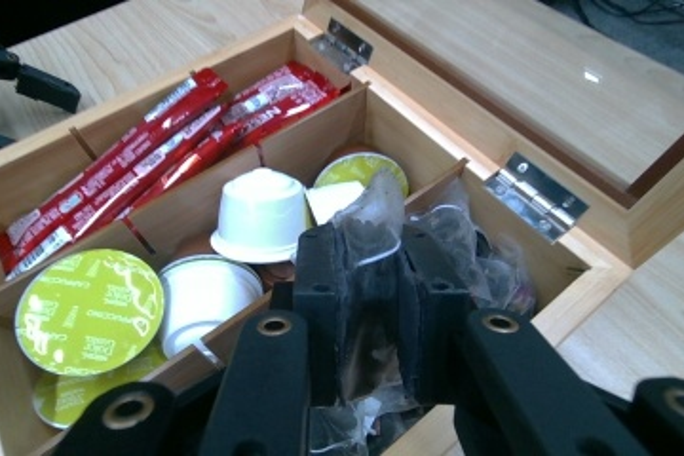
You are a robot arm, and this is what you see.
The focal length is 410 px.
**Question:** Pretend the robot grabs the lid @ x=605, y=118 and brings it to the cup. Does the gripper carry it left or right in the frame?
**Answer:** Left

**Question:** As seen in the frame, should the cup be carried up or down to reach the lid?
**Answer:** Up

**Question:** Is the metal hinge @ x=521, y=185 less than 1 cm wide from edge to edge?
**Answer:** No

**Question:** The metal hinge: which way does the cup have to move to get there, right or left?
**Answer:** Right

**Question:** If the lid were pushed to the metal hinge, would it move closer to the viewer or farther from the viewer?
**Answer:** Closer

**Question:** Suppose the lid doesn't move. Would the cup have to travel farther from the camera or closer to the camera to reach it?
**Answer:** Farther

